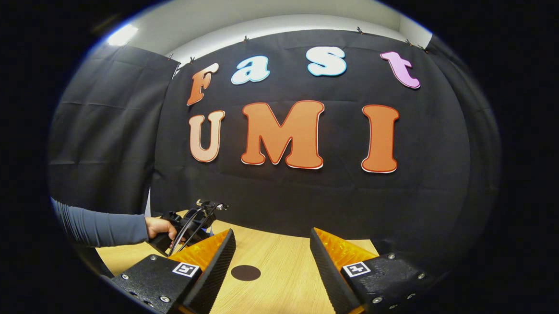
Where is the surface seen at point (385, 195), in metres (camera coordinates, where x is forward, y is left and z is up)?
(0.471, -0.417, -0.163)

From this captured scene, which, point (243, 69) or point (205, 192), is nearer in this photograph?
point (243, 69)

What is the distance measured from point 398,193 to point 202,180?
3.185 feet

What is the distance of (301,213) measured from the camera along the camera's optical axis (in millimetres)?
601

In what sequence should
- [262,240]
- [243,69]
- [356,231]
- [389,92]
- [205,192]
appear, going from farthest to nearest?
1. [205,192]
2. [243,69]
3. [262,240]
4. [356,231]
5. [389,92]

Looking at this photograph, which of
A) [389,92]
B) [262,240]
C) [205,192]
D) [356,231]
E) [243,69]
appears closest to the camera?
[389,92]

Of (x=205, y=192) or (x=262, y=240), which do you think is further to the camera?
(x=205, y=192)

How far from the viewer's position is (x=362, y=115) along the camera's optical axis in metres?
0.495

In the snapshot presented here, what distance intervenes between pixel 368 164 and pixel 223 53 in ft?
3.607

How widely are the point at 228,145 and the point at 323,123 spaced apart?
1.475 ft

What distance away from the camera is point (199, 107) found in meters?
0.795

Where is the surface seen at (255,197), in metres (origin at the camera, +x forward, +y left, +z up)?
(0.670, 0.109, -0.209)

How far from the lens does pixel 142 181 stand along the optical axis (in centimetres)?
69.1

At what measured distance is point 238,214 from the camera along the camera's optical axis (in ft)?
2.328

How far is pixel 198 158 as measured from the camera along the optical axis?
31.12 inches

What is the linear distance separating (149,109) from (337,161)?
1.231 m

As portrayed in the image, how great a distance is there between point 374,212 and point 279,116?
23.46 inches

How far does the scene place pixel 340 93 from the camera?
1.705 ft

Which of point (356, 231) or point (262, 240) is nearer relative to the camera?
point (356, 231)

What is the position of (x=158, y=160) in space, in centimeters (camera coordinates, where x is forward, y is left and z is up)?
(80.6, 83.3, -1.2)

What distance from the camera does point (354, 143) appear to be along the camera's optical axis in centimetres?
51.0

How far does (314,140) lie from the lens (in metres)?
0.560

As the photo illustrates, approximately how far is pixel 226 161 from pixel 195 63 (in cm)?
96.5
